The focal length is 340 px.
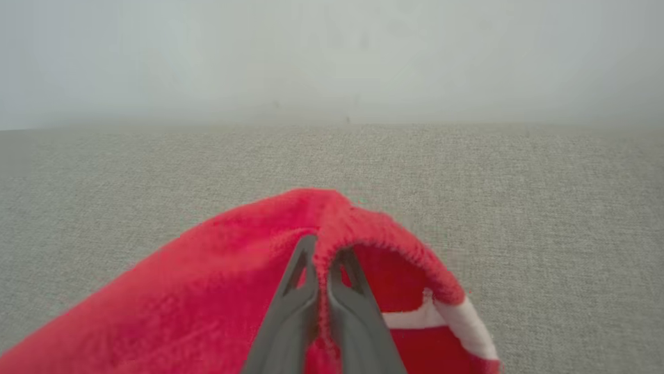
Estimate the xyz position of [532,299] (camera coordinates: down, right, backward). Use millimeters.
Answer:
(47, 85, -138)

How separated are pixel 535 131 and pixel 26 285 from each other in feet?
1.08

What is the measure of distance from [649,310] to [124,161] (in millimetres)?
344

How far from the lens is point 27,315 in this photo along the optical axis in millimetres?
178

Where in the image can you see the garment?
[134, 349]

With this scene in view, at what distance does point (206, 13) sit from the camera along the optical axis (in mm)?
393

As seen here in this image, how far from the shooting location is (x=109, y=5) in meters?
0.41

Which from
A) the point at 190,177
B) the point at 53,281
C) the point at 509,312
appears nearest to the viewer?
the point at 509,312

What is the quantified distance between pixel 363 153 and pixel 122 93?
40.9 centimetres

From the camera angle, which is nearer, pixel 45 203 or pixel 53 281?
pixel 53 281

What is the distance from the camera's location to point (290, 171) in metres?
0.23

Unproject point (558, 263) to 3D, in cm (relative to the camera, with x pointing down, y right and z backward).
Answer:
(3.4, 10.2, -14.8)

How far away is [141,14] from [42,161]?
0.654ft

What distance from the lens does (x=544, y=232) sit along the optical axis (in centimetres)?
16.2

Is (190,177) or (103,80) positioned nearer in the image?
(190,177)

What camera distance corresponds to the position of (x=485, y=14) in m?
0.34

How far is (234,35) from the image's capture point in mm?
403

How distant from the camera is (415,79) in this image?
393 mm
